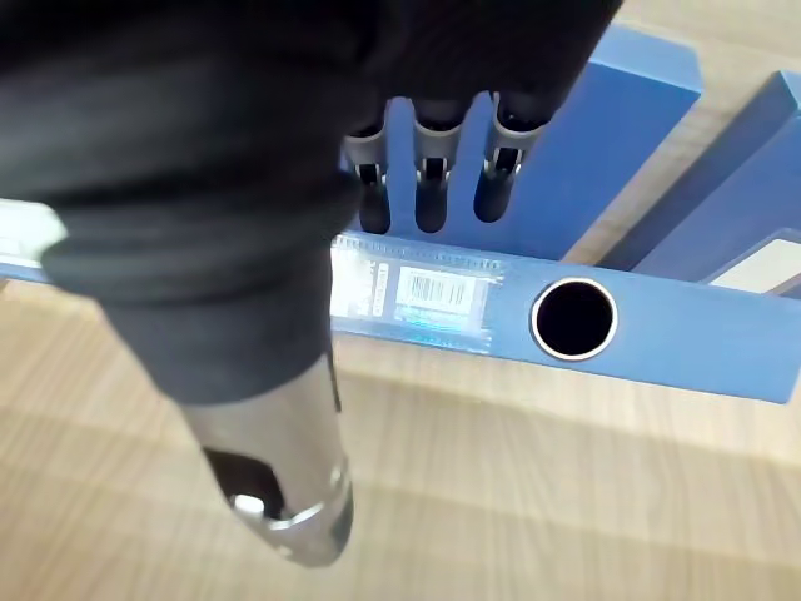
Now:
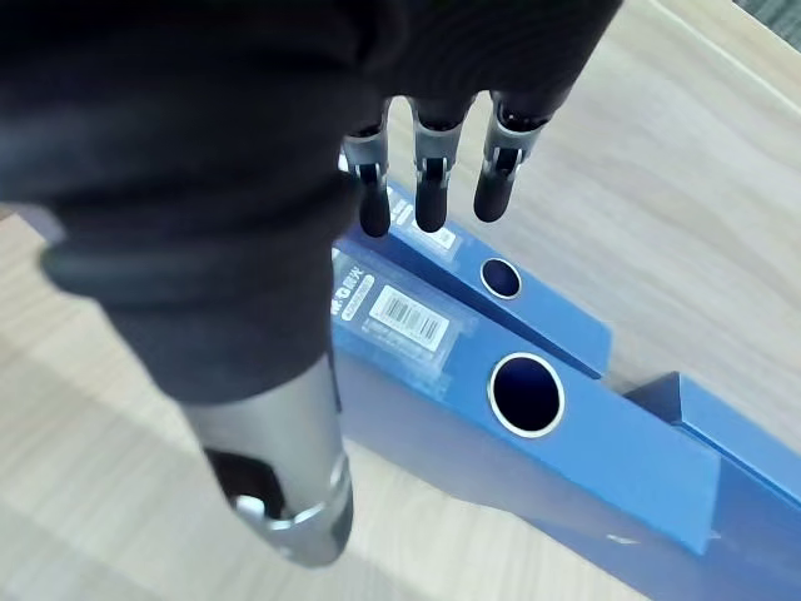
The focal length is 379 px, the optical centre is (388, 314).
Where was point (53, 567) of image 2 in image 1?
hidden
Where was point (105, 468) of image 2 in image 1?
hidden
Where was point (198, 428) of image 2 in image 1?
on the gripper
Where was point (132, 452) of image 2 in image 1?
hidden
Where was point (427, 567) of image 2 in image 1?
[551, 390]
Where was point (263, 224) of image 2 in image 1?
on the gripper
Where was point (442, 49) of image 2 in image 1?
on the gripper
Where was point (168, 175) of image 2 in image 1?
on the gripper
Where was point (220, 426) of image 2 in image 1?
on the gripper
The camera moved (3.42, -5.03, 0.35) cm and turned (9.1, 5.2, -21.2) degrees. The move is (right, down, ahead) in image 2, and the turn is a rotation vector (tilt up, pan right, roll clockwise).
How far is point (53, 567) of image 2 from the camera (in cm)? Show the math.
Same point in image 1: hidden, so can't triangulate
Depth by eye ≈ 23.9 cm
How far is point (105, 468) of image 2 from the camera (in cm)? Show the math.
Same point in image 1: hidden, so can't triangulate
Depth by eye ≈ 26.8 cm
